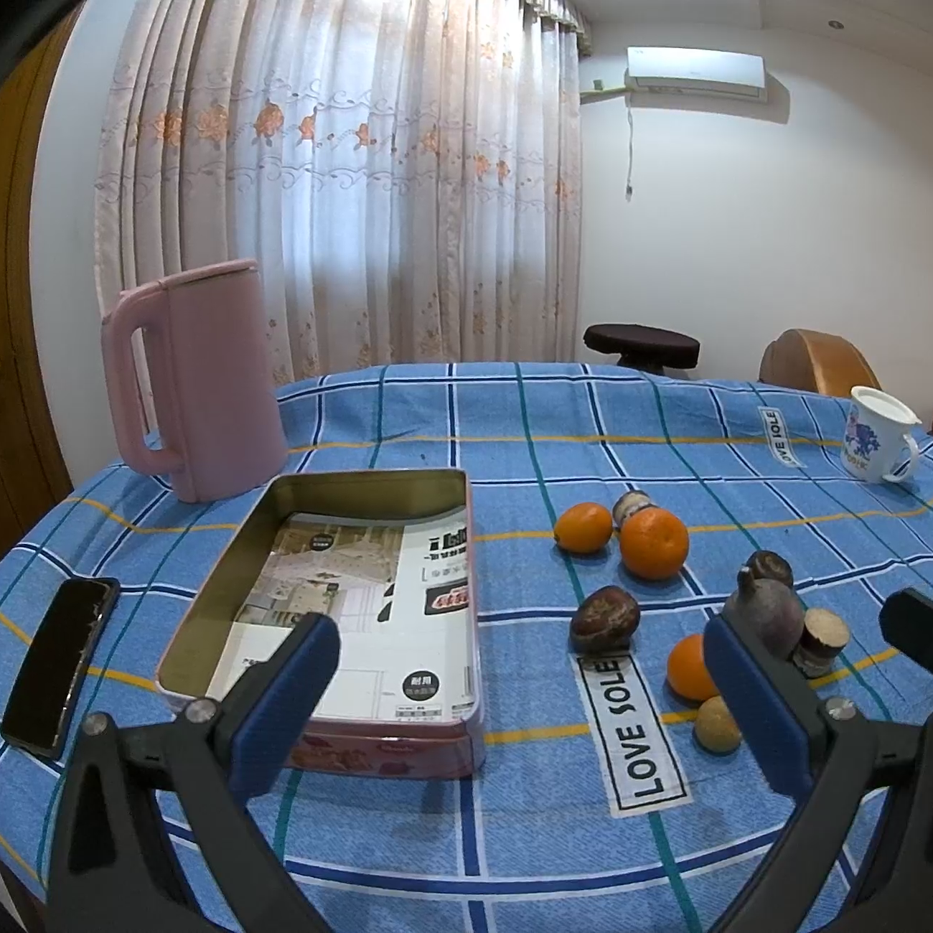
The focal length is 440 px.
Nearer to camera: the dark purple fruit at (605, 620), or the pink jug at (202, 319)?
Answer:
That would be the dark purple fruit.
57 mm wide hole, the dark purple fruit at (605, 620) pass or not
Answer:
yes
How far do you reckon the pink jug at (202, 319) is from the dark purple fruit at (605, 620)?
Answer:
Just about 38.0 cm.
